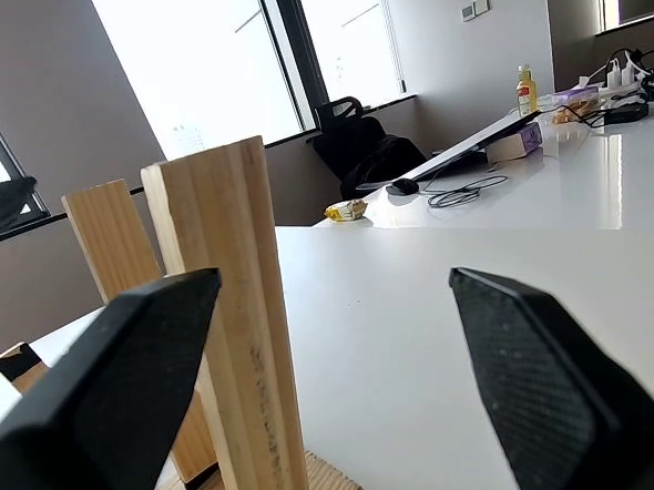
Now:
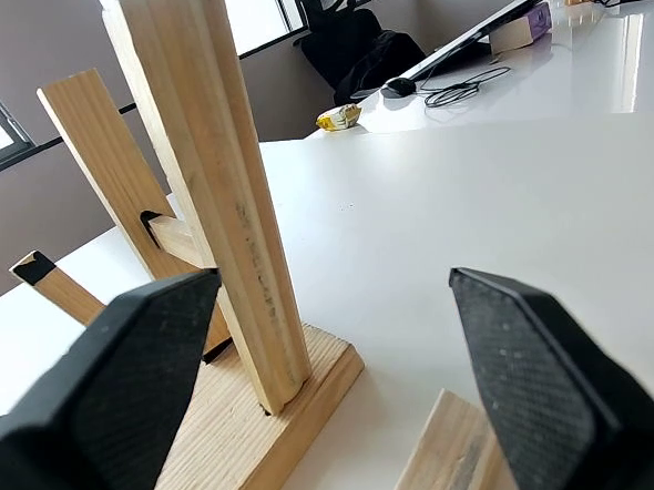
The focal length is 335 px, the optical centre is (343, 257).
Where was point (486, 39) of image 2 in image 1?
[482, 150]
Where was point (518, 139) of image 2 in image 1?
[522, 247]
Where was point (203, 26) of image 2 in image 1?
[241, 184]
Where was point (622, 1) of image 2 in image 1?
[606, 123]
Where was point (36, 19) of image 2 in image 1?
[73, 106]
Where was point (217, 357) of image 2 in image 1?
[202, 486]
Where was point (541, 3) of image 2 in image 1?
[531, 123]
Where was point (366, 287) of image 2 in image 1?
[373, 405]
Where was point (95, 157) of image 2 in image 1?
[108, 265]
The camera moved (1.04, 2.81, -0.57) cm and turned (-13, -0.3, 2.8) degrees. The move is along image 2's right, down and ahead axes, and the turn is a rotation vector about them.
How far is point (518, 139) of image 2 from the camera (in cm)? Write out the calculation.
Match in image 1: (522, 247)
Lens distortion: small
Corrected for the turn = (522, 247) rotated by (13, 0.3, -2.8) degrees = (528, 160)
Disparity in y = 160 - 139 = 21 px
Pixels from centre = 160 - 257 = -97 px
Depth = (focal length * move down - pixels from centre * move ahead) / disparity = (335 * 2.81 - (-97) * (-0.57)) / 21 = (941.35 - 55.29) / 21 = 886.06 / 21 = 42.2 cm
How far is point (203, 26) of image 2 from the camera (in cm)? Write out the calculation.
Match in image 1: (241, 184)
Lens distortion: small
Corrected for the turn = (241, 184) rotated by (13, 0.3, -2.8) degrees = (229, 105)
Disparity in y = 105 - 26 = 79 px
Pixels from centre = 105 - 257 = -152 px
Depth = (focal length * move down - pixels from centre * move ahead) / disparity = (335 * 2.81 - (-152) * (-0.57)) / 79 = (941.35 - 86.64) / 79 = 854.71 / 79 = 10.8 cm
